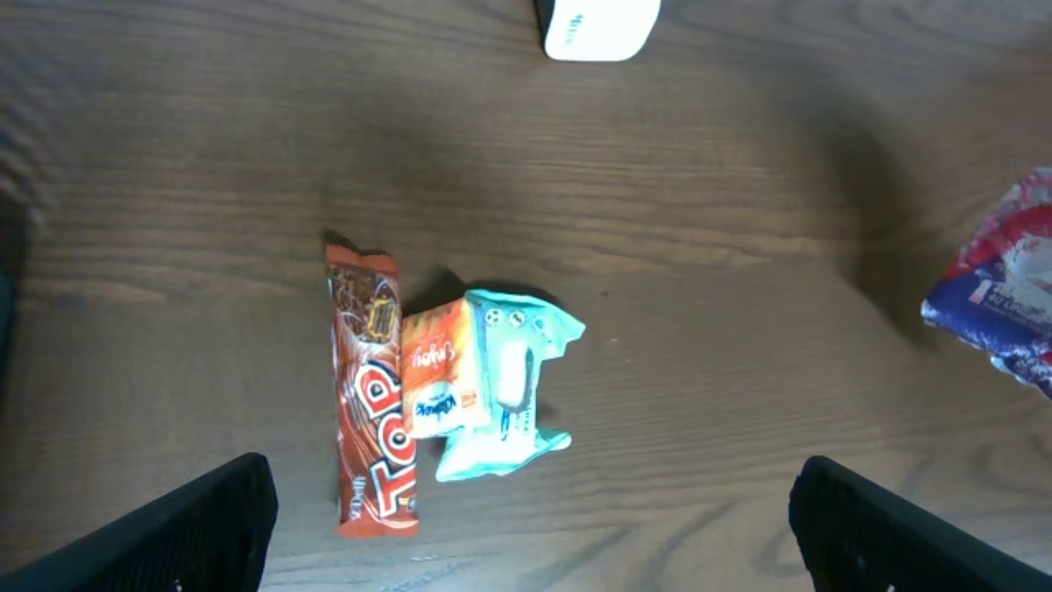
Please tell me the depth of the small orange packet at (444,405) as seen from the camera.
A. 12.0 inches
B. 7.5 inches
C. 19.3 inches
A. 12.0 inches
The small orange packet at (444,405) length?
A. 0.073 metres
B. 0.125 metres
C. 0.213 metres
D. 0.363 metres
A. 0.073 metres
